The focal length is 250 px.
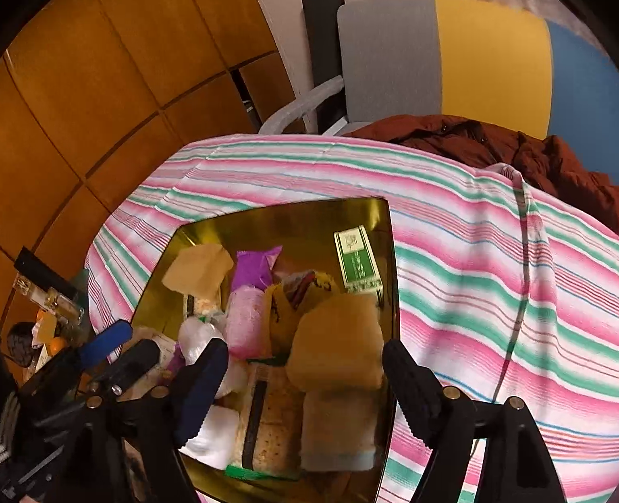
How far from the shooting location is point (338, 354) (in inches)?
5.20

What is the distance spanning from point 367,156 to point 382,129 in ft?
0.898

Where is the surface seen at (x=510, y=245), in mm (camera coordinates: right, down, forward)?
(224, -13, 210)

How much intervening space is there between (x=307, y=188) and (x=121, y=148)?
76.3cm

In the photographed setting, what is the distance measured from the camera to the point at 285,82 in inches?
46.58

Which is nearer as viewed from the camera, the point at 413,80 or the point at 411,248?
the point at 411,248

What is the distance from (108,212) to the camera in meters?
0.651

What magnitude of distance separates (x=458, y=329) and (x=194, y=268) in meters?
0.268

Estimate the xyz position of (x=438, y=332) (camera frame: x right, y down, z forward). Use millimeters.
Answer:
(115, 69, 191)

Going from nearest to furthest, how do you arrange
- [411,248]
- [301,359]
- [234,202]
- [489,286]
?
[301,359] < [489,286] < [411,248] < [234,202]

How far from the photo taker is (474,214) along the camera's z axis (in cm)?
25.4

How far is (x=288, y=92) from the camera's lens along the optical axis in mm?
1237

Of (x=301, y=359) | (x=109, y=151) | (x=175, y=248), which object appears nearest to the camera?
(x=301, y=359)

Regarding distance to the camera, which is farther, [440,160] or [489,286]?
[440,160]

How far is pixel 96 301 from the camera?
14.37 inches

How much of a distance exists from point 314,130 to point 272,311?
1410 millimetres

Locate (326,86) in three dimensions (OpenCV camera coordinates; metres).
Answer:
(0.065, -0.607, 0.764)

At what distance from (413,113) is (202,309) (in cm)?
87.8

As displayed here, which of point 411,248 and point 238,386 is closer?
point 238,386

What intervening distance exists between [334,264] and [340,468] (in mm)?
192

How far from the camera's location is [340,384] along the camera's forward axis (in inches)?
5.11

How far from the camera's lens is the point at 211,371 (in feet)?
0.280

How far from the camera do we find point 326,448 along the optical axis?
0.118m
